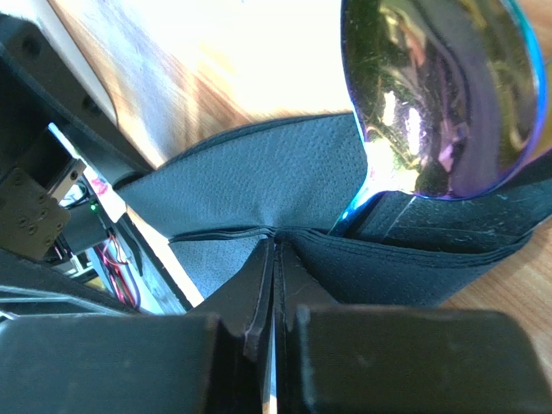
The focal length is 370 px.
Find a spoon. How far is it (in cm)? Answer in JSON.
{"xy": [443, 65], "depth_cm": 6.3}
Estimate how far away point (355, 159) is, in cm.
9.7
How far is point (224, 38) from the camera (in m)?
0.122
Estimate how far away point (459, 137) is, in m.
0.067
